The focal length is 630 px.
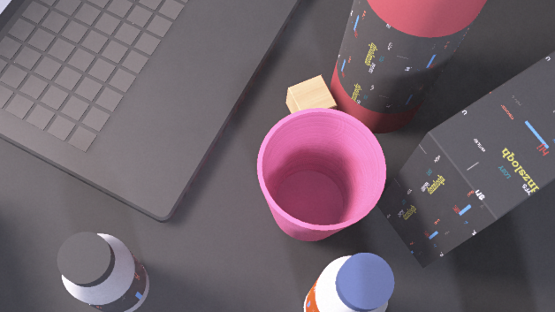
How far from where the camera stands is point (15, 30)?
20.12 inches

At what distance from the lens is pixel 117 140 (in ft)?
1.586

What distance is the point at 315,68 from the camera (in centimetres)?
52.7

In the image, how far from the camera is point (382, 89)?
43.8cm

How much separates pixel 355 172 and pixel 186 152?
0.131 meters

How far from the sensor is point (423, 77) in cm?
42.0

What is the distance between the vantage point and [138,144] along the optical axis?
19.03 inches

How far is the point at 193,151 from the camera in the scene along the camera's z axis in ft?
1.586

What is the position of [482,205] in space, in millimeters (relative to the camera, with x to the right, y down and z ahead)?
(111, 27, 339)

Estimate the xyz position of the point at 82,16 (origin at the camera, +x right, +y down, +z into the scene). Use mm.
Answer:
(-160, -115, 518)

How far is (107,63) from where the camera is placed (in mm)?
505

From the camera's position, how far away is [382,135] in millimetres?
509

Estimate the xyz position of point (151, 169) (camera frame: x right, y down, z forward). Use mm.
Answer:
(-96, 10, 477)

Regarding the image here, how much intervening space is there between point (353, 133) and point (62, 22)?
0.861 ft
